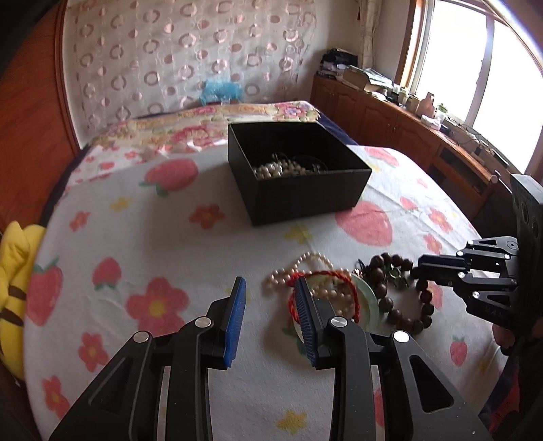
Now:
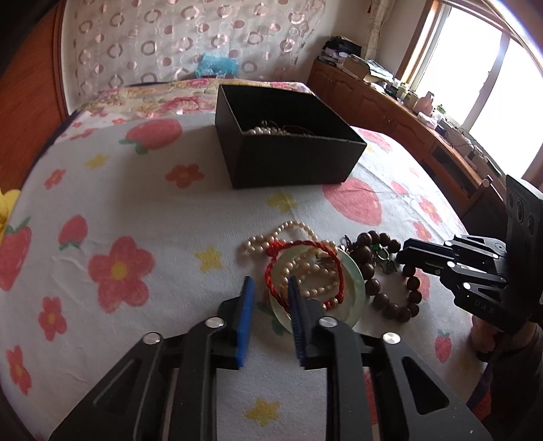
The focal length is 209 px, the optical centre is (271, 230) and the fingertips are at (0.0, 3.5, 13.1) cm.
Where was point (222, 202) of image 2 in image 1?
[244, 240]
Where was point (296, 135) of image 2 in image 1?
[306, 172]
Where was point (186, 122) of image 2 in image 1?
[201, 160]
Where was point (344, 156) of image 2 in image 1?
[352, 184]
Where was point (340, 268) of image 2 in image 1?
[355, 291]
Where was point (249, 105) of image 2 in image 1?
[259, 141]
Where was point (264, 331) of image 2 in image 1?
[289, 352]
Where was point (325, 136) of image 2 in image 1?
[332, 169]
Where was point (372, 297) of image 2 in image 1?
[386, 314]
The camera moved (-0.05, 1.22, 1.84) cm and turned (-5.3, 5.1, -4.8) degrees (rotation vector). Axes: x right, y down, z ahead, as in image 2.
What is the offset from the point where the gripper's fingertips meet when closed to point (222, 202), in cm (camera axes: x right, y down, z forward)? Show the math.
Match in image 1: (244, 240)
Lens distortion: small
With the camera's turn undone = (244, 240) rotated by (5.3, -5.1, 4.8) degrees = (225, 218)
Disparity in y = 218 − 202 = 16 px
Pixels from centre = 218 − 230 = -12 px
Depth = (focal length × move down − pixels from centre × move ahead) / disparity = (209 × 1.22 − (-12) × 1.84) / 16 = (254.98 − (-22.08)) / 16 = 277.06 / 16 = 17.3 cm
Right of the camera = (x − centre x) × depth / focal length = (222 − 271) × 17.3 / 209 = -4.1 cm
Down from the camera = (y − centre y) × depth / focal length = (202 − 230) × 17.3 / 209 = -2.3 cm
From the fingertips = (right, down, depth) − fingertips = (-4.1, -2.3, 17.3) − (0.0, 3.5, 13.1) = (-4.1, -5.8, 4.2) cm
Between the fingers? no
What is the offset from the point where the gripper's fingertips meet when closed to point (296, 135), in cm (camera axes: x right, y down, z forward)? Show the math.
Match in image 1: (306, 172)
Lens distortion: too large to triangulate
Depth by eye ≈ 14.8 cm
Right of the camera ≈ 1.9 cm
Down from the camera ≈ -7.3 cm
From the fingertips = (right, down, depth) − fingertips = (1.9, -7.3, 14.8) − (0.0, 3.5, 13.1) = (1.9, -10.8, 1.7) cm
Between the fingers? no
